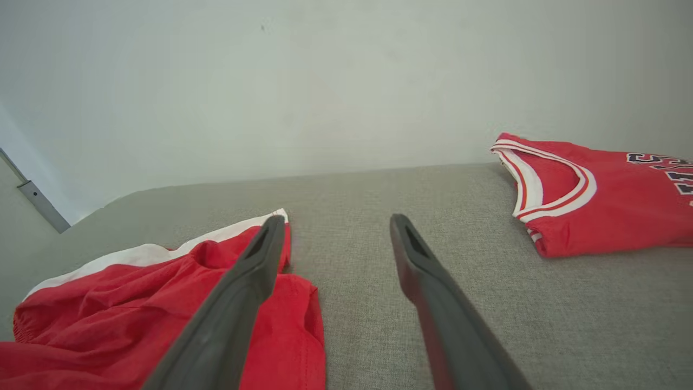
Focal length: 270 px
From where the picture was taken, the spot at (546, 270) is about 7.7 inches away.
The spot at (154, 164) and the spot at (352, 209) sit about 25.6 inches from each other.
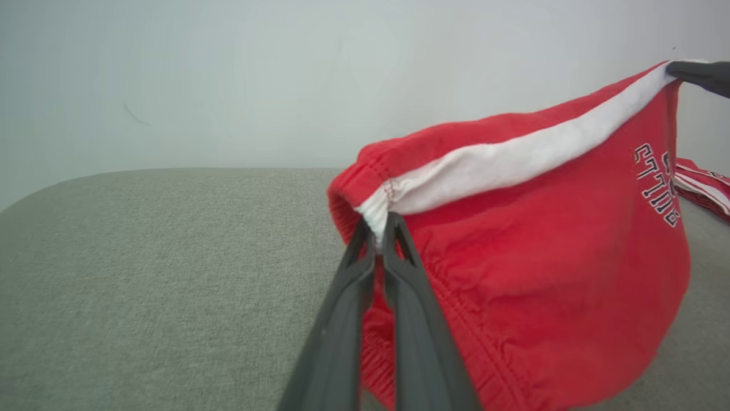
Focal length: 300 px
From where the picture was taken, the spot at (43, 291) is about 7.0 inches away.
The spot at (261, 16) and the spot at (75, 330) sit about 14.8 inches from each other.
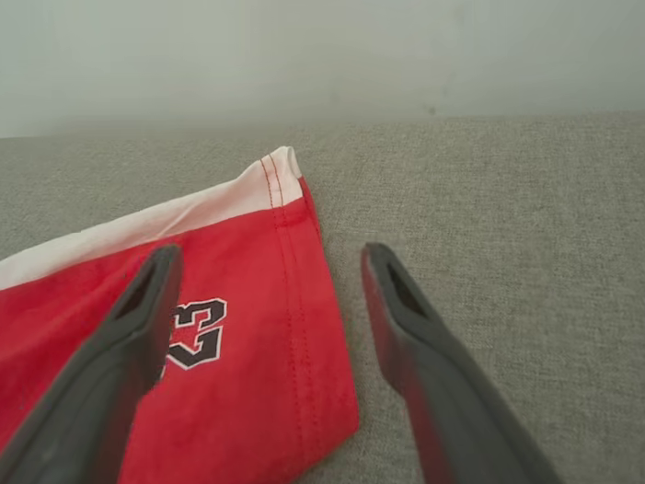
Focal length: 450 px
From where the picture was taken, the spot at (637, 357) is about 5.5 inches away.
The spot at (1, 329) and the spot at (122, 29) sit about 11.5 inches from each other.
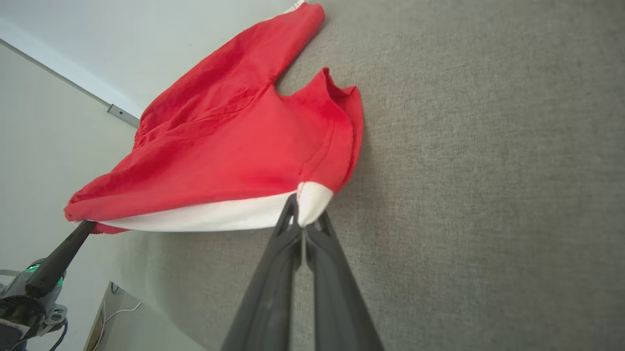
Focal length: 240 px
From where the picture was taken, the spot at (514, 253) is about 3.4 inches away.
